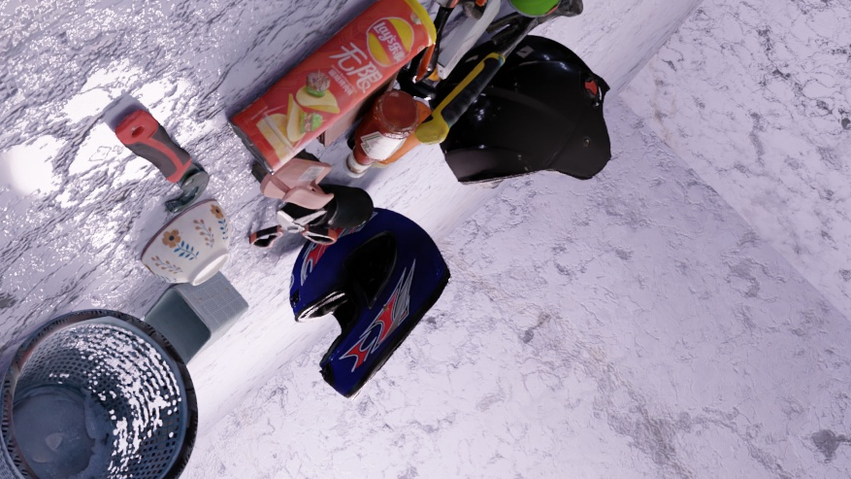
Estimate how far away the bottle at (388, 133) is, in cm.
112.7
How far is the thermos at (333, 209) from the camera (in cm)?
135.9
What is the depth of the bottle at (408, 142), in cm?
131.5
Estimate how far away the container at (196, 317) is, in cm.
125.8
